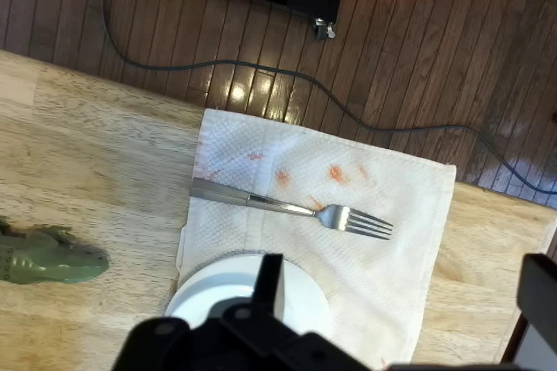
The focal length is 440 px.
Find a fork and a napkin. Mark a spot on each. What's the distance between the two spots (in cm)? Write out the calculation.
Fork: at (340, 218), depth ~ 44.5 cm
Napkin: at (271, 158), depth ~ 43.0 cm
Gap in the image plane ~ 9.0 cm
Depth gap = 44.5 - 43.0 = 1.5 cm
Distance = sqrt(gap in the image plane**2 + depth gap**2) = sqrt(9.0**2 + 1.5**2) = 9.1 cm
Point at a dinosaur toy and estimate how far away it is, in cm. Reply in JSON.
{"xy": [38, 258], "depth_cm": 37.0}
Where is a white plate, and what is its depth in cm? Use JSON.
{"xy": [220, 281], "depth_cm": 41.6}
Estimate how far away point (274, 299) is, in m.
0.127
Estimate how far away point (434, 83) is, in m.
1.421
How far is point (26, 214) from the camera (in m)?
0.410
